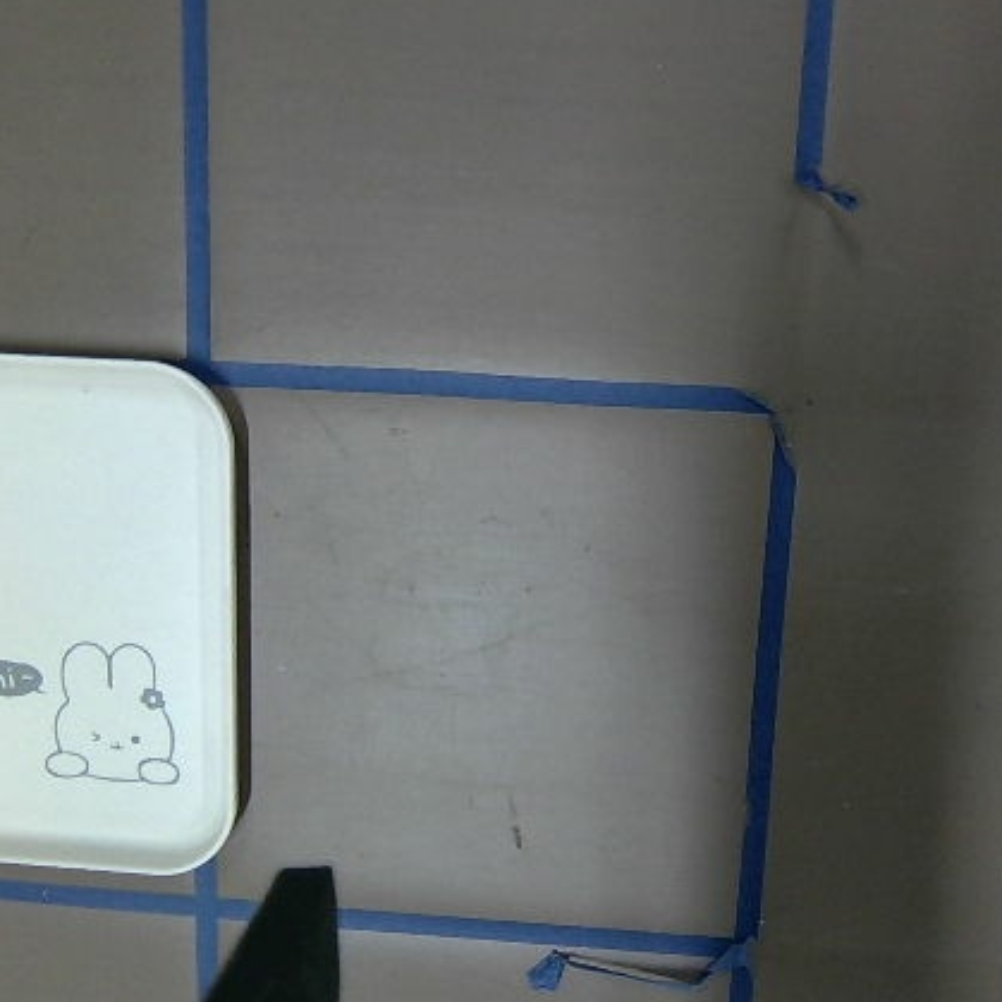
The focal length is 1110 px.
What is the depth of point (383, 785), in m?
0.483
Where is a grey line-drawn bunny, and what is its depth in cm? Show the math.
Location: (111, 718)
Edges: (111, 778), (119, 647)
Size in pixels = sqrt((119 - 111)^2 + (778 - 647)^2) = 131 px
Physical size: about 6.0 cm
Depth = focal length * physical size / size in pixels = 1110 * 6.0 / 131 = 50.8 cm
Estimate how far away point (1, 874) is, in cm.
50.3
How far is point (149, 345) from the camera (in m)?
0.455
